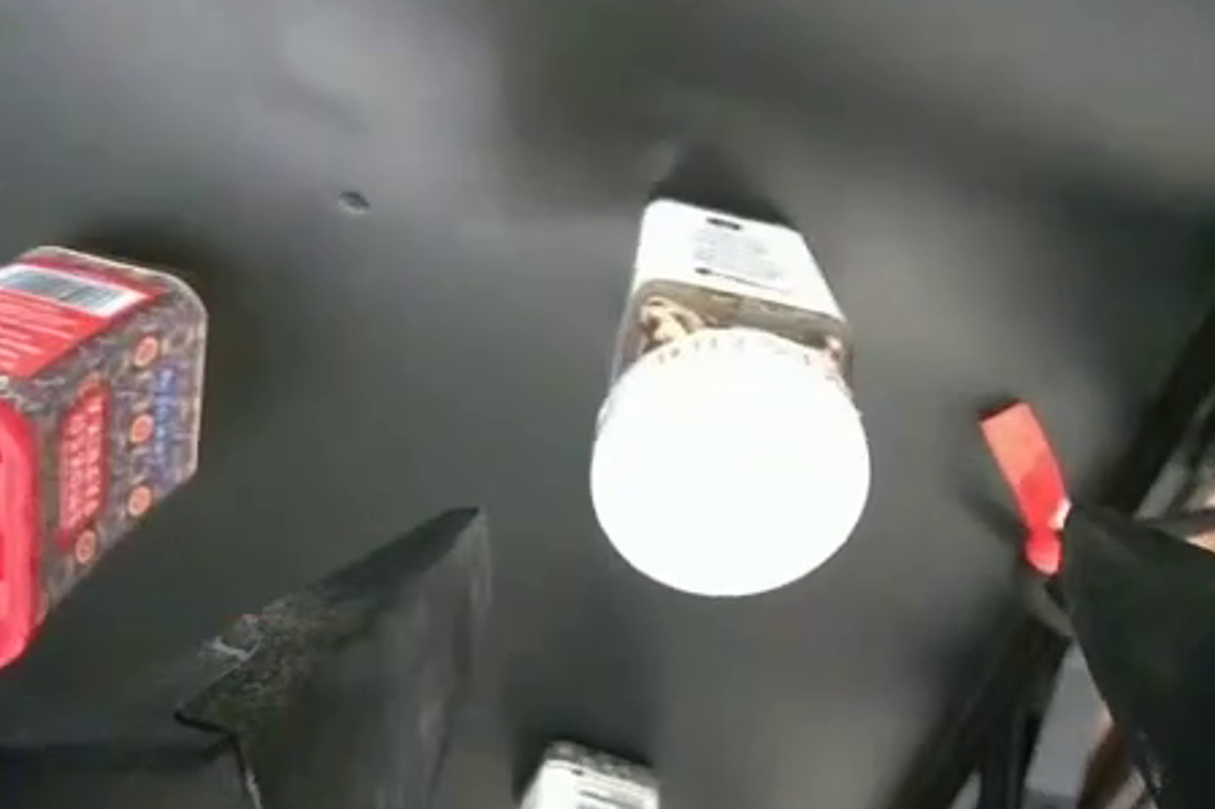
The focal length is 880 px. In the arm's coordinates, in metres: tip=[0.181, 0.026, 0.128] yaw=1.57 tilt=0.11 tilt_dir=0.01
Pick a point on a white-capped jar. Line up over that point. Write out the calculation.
White-capped jar: at (723, 450)
Going straight down, the gripper lands at: (780, 431)
Error right in the picture: about -0.009 m
Error up in the picture: about -0.003 m
Picture right, in the arm's axes = (cos(yaw), sin(yaw)) = (cos(1.57), sin(1.57)) = (0.001, 1.000)
Picture up, in the arm's axes = (-sin(yaw), cos(yaw)) = (-1.000, 0.001)
Move = error right * picture right + error up * picture up = -0.009 * (0.001, 1.000) + (-0.003) * (-1.000, 0.001) = (0.003, -0.009) m
New position = tip + move = (0.181, 0.026) + (0.003, -0.009) = (0.184, 0.017) m
Distance to move = sqrt(0.003^2 + (-0.009)^2) = 0.009 m
Lined up before the move (within 0.02 m)? 0.009 < 0.02, so yes
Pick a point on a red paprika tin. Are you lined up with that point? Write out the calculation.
Red paprika tin: at (14, 450)
Going straight down, the gripper lands at: (780, 431)
Error right in the picture: about -0.144 m
Error up in the picture: about -0.018 m
Picture right, in the arm's axes = (cos(yaw), sin(yaw)) = (cos(1.57), sin(1.57)) = (0.001, 1.000)
Picture up, in the arm's axes = (-sin(yaw), cos(yaw)) = (-1.000, 0.001)
Move = error right * picture right + error up * picture up = -0.144 * (0.001, 1.000) + (-0.018) * (-1.000, 0.001) = (0.018, -0.144) m
New position = tip + move = (0.181, 0.026) + (0.018, -0.144) = (0.199, -0.118) m
Distance to move = sqrt(0.018^2 + (-0.144)^2) = 0.145 m
Lined up (within 0.02 m)? 0.145 >= 0.02, so no
